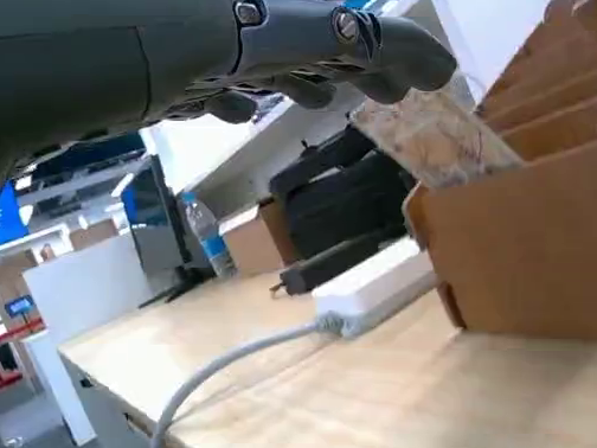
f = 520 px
Distance of the card located at (x=435, y=135) relative to pixel (x=592, y=57)? Measure in cm. Digits only.
Answer:
11.0
Measure the straight-line distance from pixel (x=376, y=119) to pixel (x=450, y=170). Measure in cm. Digits only.
Answer:
4.0
How far from the camera would you say the card located at (x=435, y=135) is? Measure in cm. Digits only.
Answer:
21.5
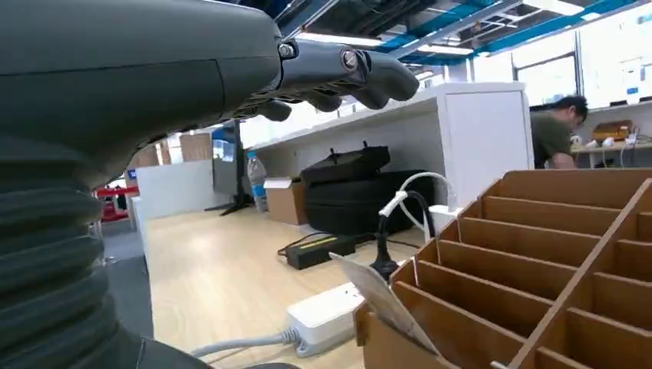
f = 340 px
Distance of pixel (x=639, y=184) relative to pixel (x=547, y=179)? Measure in cm. Digits only.
Answer:
5.0
Measure the straight-line distance from pixel (x=433, y=320) to pixel (x=369, y=315). Measure in cm. Digits only.
Answer:
3.9
How far from the camera would you say pixel (x=448, y=343) is? Measure in cm. Digits only.
Answer:
18.4
